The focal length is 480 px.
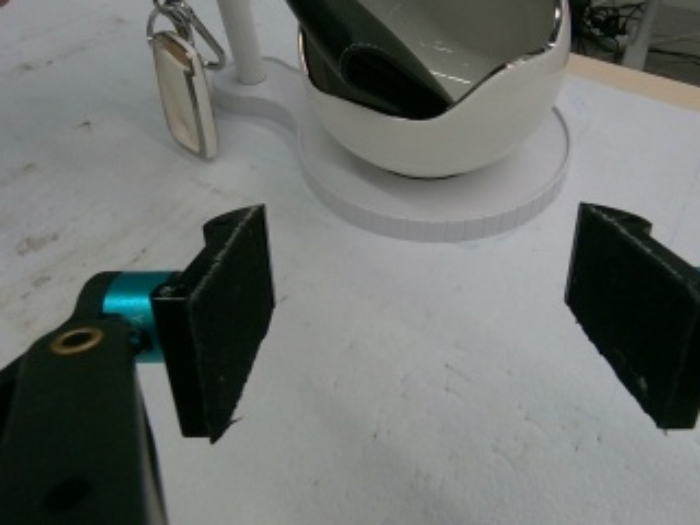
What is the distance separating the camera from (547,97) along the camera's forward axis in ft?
0.700

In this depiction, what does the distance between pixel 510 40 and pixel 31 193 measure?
0.980 ft

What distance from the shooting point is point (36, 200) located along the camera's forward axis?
0.972ft

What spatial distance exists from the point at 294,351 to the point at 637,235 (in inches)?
6.20

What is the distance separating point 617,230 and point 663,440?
0.135 m

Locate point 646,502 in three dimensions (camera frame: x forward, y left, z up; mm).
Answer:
(163, -106, -86)

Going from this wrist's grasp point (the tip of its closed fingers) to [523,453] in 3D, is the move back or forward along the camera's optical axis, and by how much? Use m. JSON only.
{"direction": "forward", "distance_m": 0.066}

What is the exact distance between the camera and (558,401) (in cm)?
18.9

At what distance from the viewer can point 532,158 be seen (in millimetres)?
270

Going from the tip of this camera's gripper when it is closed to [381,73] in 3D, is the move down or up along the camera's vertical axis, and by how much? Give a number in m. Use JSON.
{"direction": "up", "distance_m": 0.082}

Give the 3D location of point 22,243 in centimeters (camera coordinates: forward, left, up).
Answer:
(27.2, 17.9, 1.0)

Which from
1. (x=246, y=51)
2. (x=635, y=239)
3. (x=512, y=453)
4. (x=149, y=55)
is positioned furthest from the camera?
(x=149, y=55)

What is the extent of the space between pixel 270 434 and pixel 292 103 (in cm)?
21.8

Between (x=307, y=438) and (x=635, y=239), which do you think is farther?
(x=307, y=438)

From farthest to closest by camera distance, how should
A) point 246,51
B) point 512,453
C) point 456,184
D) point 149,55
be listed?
point 149,55, point 246,51, point 456,184, point 512,453

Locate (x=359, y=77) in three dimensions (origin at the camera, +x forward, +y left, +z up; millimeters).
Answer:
(188, -4, 73)

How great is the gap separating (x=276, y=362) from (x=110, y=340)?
0.467 ft

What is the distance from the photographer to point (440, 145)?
0.213 m

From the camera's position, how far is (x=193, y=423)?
8.3cm

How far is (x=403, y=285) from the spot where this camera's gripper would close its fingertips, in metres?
0.122

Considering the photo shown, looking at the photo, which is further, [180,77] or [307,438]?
[180,77]

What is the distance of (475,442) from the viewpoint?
181mm

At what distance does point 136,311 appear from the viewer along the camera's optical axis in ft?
0.277

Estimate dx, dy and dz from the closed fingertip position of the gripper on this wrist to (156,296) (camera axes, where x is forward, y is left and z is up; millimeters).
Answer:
(-32, 48, 1)

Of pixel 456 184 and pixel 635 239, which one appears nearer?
pixel 635 239

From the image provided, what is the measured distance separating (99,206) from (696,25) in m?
2.188

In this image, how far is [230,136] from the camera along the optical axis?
0.325 m
